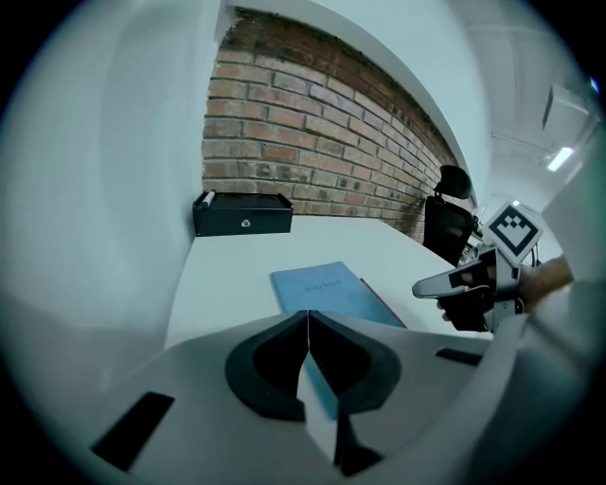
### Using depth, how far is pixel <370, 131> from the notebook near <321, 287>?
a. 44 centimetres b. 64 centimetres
b

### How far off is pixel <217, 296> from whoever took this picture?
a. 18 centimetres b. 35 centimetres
a

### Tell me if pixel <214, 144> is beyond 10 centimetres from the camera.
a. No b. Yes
b

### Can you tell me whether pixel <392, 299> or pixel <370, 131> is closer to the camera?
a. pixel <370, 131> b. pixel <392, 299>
b

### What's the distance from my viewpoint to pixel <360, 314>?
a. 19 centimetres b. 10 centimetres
a

